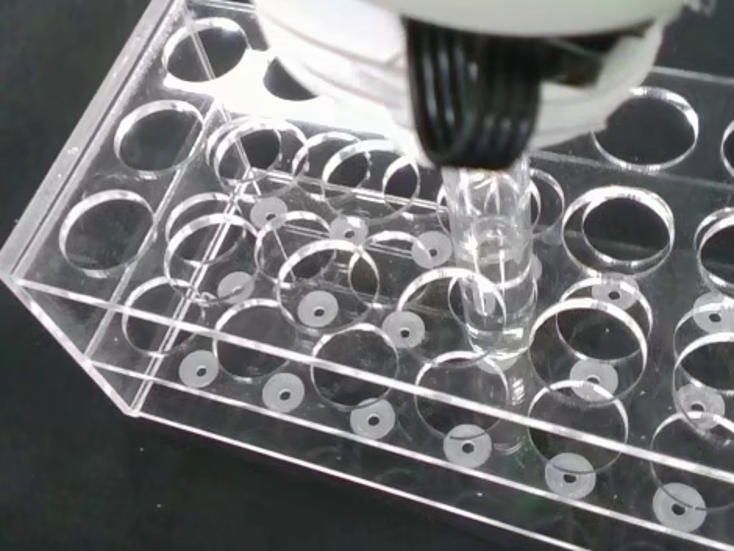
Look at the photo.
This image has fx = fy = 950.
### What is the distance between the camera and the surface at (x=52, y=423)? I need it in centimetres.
roughly 24.8 centimetres

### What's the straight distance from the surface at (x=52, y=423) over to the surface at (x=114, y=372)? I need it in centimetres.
roughly 3.7 centimetres

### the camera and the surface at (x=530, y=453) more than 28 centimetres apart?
no

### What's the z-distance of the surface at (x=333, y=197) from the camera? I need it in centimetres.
roughly 26.7 centimetres

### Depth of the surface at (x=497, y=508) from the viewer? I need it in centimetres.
roughly 22.2 centimetres

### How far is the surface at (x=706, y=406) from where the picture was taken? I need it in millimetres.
roughly 224 millimetres

